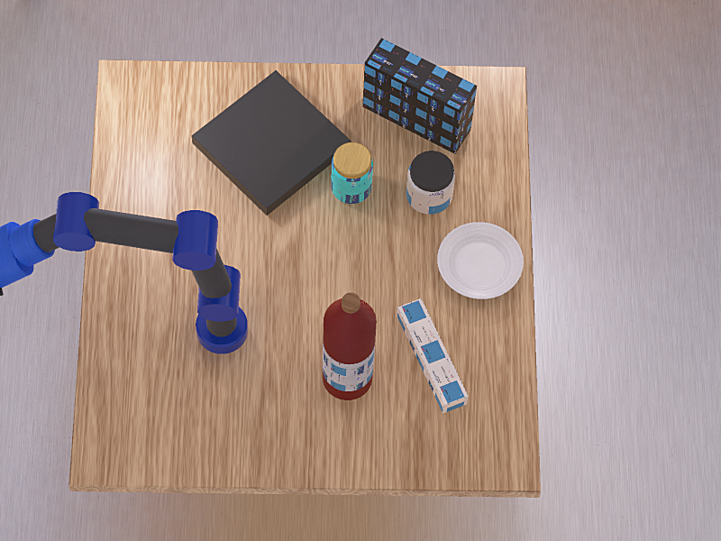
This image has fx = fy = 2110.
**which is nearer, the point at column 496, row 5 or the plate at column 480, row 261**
plate at column 480, row 261

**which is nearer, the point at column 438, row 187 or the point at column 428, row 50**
point at column 438, row 187

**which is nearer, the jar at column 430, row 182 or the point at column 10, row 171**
jar at column 430, row 182

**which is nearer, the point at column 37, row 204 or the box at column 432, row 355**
box at column 432, row 355

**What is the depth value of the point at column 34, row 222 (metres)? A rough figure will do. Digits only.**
3.5

